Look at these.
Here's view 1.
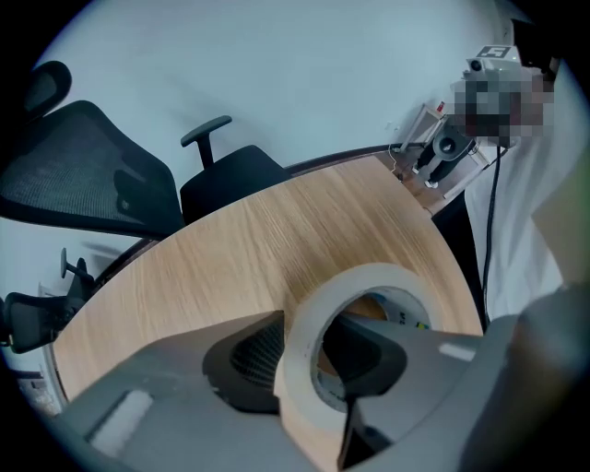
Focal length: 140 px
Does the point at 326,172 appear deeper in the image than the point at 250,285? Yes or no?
yes
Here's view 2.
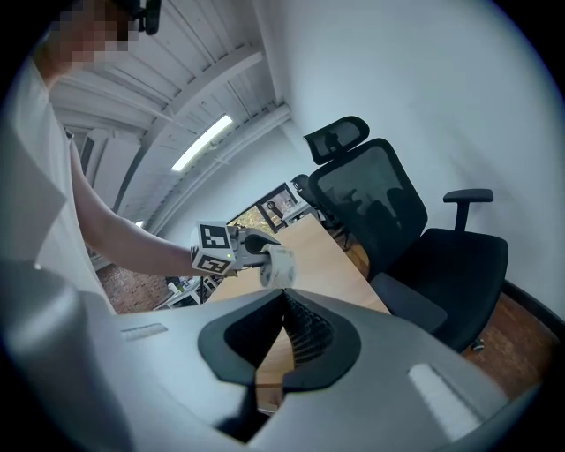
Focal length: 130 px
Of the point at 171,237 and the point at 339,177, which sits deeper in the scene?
the point at 171,237
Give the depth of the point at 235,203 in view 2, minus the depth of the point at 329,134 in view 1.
90.5 in
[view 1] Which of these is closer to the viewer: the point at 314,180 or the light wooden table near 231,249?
the light wooden table near 231,249
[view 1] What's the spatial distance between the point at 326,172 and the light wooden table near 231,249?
5.7 in
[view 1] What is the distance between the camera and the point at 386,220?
5.9 in
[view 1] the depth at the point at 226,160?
23.7 in
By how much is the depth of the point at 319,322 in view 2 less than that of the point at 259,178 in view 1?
19.7 in
